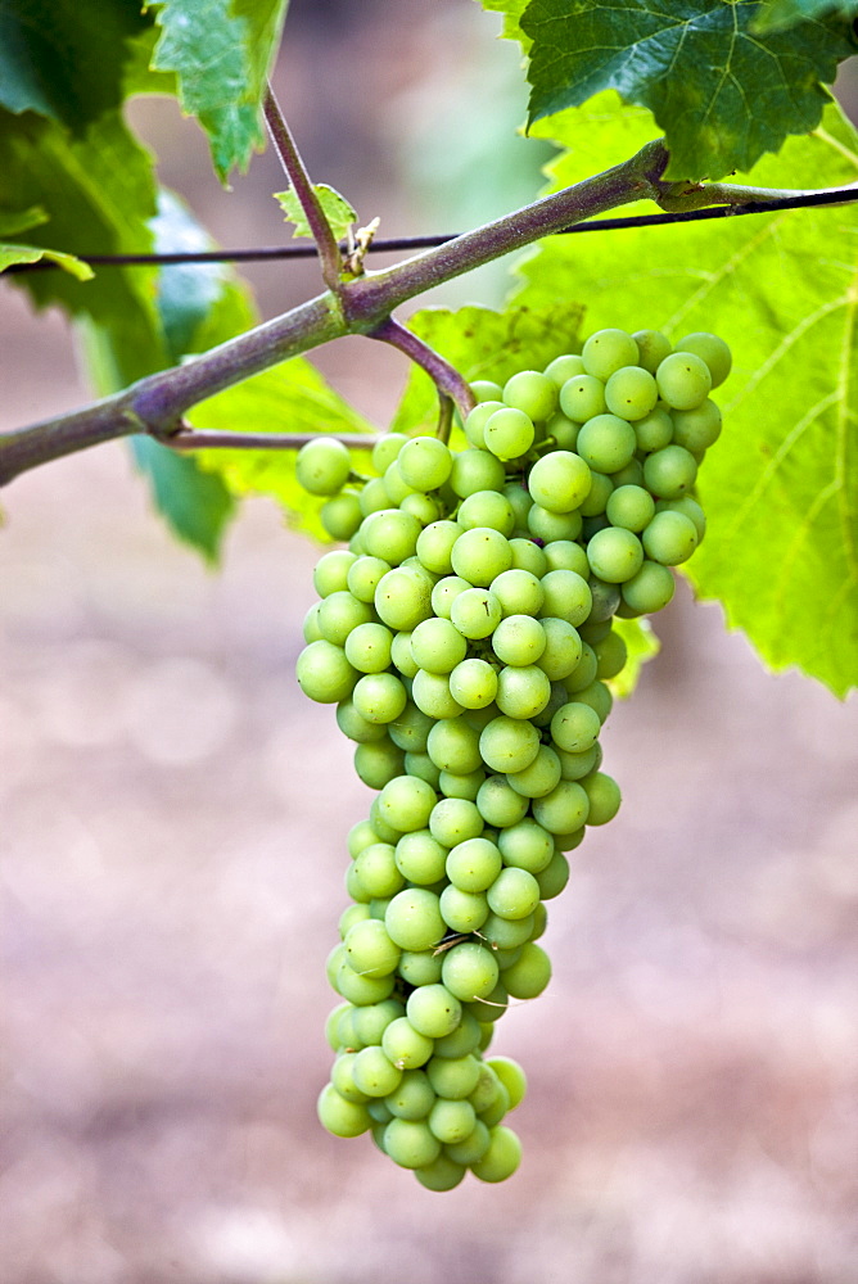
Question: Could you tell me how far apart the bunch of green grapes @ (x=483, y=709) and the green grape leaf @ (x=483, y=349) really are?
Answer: Around 0.118 m

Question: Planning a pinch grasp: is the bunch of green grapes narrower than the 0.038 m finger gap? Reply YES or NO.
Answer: NO

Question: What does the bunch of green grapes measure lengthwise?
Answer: Around 0.196 m

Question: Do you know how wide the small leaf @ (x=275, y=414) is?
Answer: Around 0.062 m

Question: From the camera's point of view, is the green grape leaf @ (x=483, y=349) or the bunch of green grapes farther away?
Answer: The green grape leaf

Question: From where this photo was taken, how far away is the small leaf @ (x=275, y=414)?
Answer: Around 0.593 m

